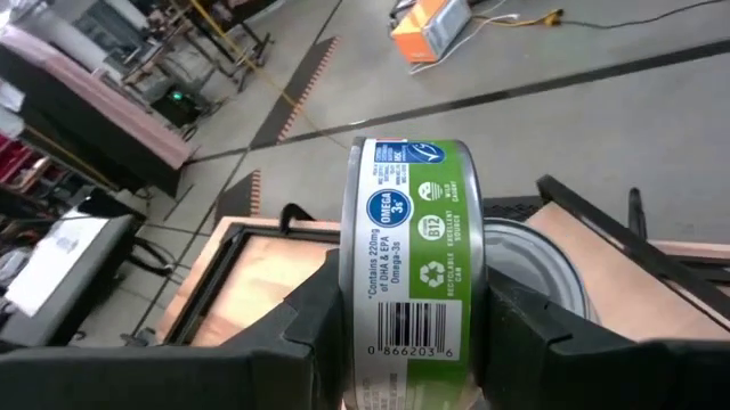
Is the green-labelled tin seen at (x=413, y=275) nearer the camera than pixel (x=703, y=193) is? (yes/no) yes
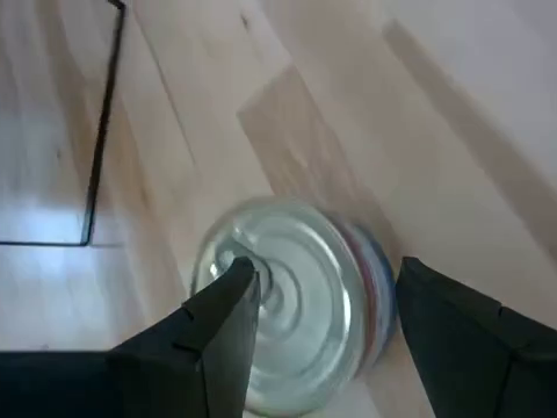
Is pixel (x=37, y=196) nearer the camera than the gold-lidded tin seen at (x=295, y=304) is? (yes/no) no
